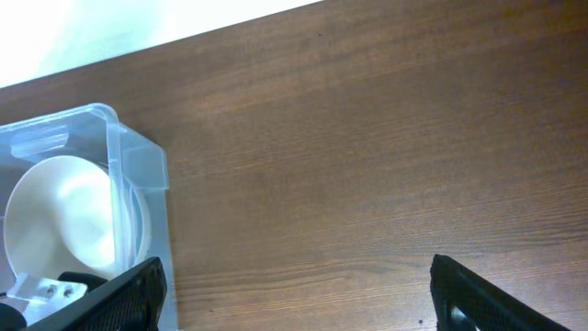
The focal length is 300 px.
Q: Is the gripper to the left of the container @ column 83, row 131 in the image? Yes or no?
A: no
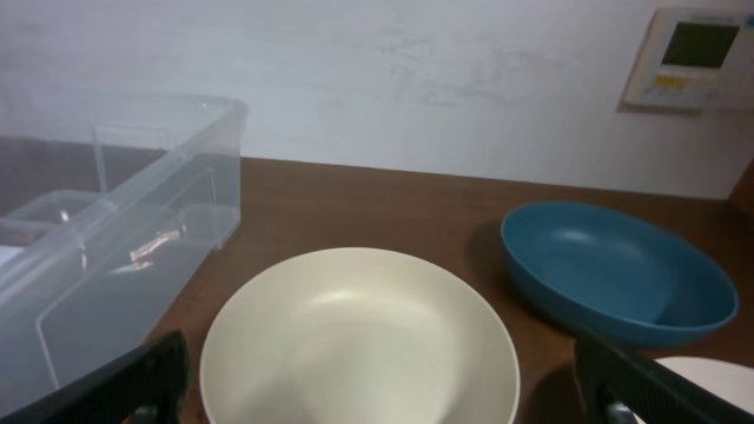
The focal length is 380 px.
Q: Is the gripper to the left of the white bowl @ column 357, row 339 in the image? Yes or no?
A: no
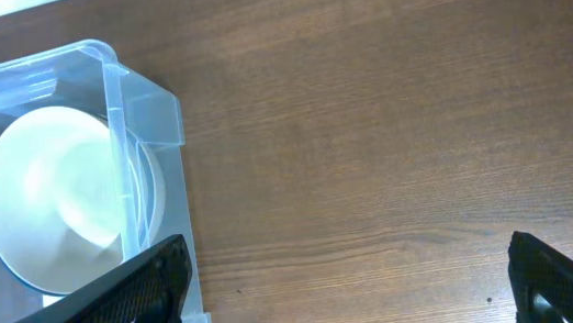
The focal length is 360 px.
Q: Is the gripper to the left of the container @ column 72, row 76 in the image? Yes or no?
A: no
